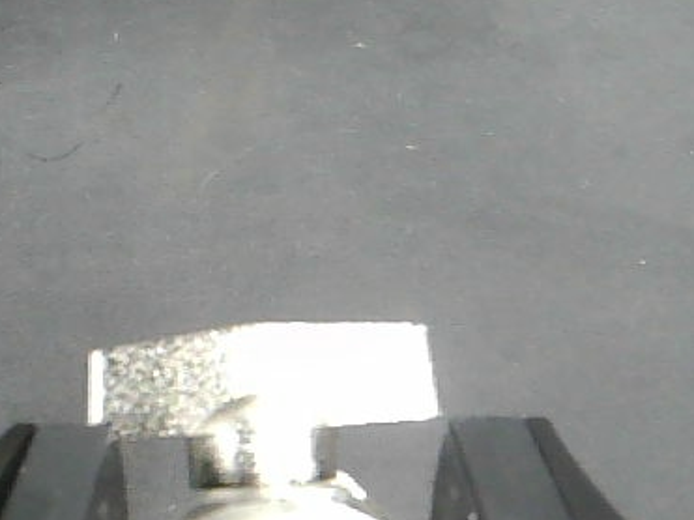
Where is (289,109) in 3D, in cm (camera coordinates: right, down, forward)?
(-4.3, -11.4, 69.0)

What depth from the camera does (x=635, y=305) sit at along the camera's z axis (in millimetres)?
596

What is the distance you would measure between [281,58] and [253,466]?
2.103ft

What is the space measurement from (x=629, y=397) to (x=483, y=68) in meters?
0.29

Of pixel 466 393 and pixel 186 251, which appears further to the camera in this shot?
pixel 186 251

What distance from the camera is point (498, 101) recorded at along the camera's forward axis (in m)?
0.70

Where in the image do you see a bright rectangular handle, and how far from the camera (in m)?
[270,376], 0.119 m

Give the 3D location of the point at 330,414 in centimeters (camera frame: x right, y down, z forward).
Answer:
(-0.2, 2.0, 11.9)

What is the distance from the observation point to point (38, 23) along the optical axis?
739 mm

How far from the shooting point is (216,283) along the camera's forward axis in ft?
1.94

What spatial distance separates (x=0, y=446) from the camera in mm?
105

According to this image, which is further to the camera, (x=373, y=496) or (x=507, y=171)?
(x=507, y=171)

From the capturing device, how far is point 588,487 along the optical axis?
0.337 feet

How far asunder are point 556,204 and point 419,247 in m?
0.10

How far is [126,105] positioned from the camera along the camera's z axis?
68.5 centimetres

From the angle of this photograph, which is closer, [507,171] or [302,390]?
[302,390]

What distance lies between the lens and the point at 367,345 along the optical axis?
131 mm

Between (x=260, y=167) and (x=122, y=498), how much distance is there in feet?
1.80
